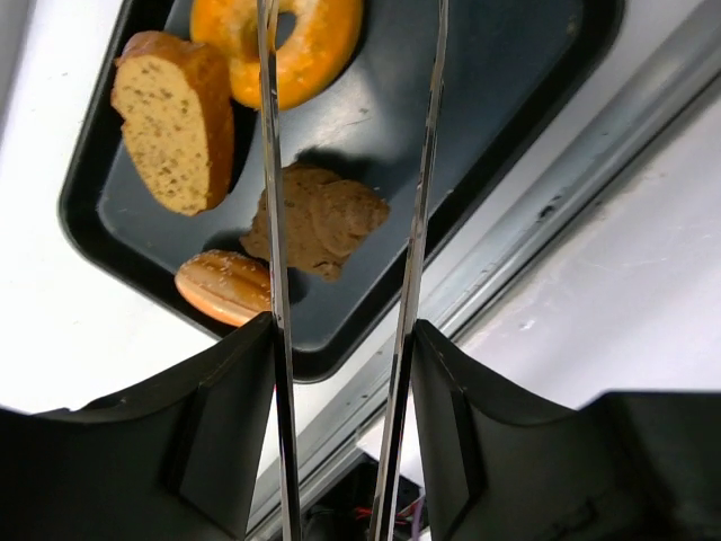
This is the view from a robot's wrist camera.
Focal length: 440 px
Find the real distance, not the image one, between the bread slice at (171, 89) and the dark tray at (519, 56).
Estimated: 197 millimeters.
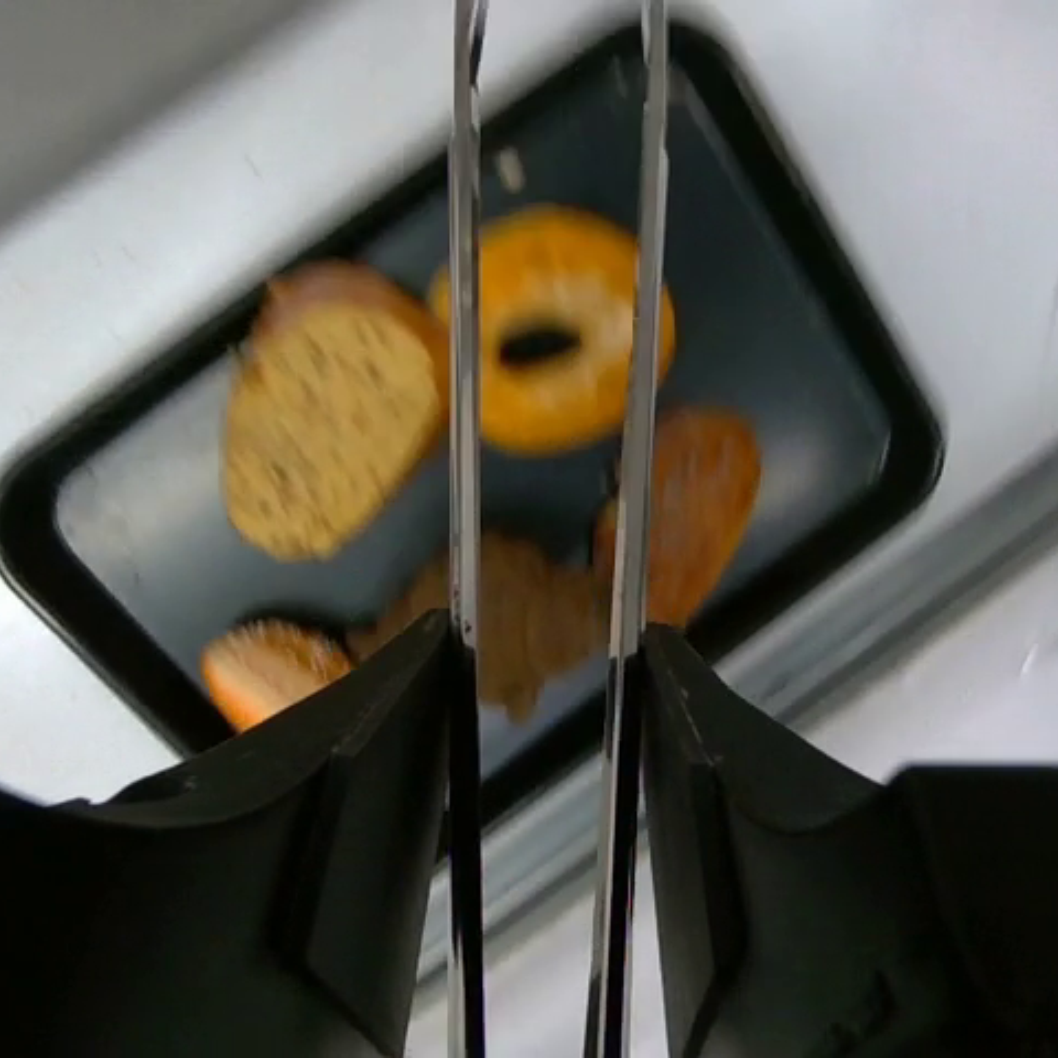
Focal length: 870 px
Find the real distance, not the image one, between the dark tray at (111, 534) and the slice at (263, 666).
Estimated: 87 millimeters.
